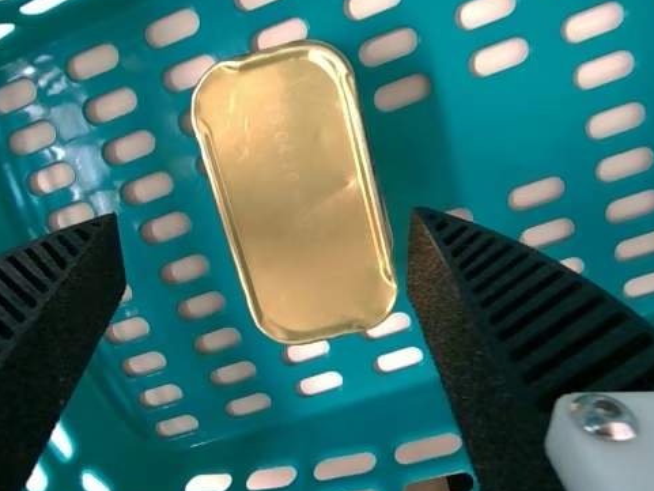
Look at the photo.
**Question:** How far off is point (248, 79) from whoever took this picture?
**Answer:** Roughly 15.5 cm

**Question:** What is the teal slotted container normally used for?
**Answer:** It is normally used for holding, storing or carrying things.

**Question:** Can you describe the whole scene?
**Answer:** A gold-coloured metal tin with rounded corners lies in a teal plastic basket with rows of oval slots. Two black gripper fingers reach in from the left and right sides, with the tin between them. Part of a white piece with a shiny screw-like head shows in the lower right corner.

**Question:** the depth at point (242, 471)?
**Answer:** Roughly 23.7 cm

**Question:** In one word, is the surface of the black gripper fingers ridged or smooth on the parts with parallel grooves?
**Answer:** Ridged

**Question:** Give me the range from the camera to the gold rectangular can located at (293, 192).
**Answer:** Roughly 16.6 cm

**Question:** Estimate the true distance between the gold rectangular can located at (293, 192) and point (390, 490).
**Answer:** Roughly 11.9 cm

